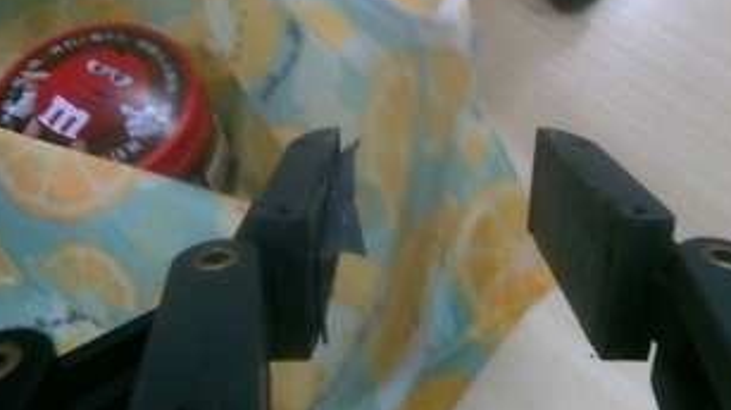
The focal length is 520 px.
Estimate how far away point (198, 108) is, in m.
0.169
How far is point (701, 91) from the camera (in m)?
0.272
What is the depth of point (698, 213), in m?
0.237
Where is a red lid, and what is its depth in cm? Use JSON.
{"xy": [101, 91], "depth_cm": 16.3}
